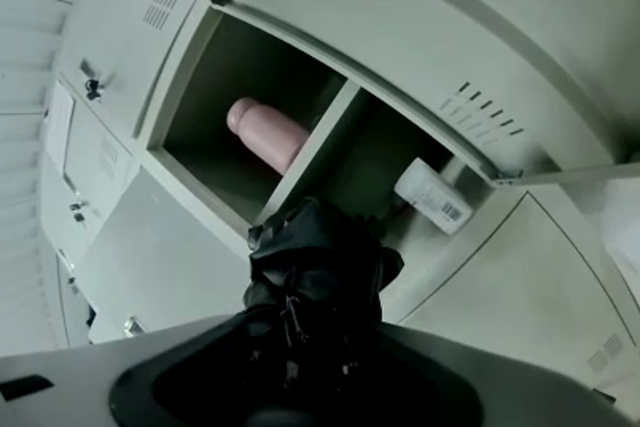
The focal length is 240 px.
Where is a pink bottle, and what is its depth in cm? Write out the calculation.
Pixel: (276, 139)
Endpoints: (250, 150), (278, 112)
Size in pixels = sqrt((278 - 250)^2 + (150 - 112)^2) = 47 px
Real size ≈ 7.2 cm
Depth = focal length * real size / size in pixels = 240 * 7.2 / 47 = 36.8 cm
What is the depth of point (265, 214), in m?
0.364
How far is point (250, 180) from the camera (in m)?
0.543
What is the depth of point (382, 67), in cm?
21.4
